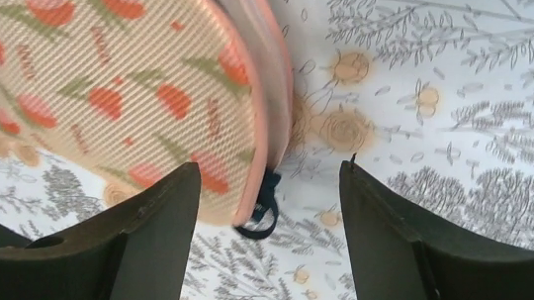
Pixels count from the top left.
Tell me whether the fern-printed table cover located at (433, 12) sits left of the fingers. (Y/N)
N

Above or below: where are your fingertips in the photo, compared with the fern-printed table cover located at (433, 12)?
Below.

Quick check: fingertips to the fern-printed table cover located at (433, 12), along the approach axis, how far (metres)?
Approximately 0.084 m.

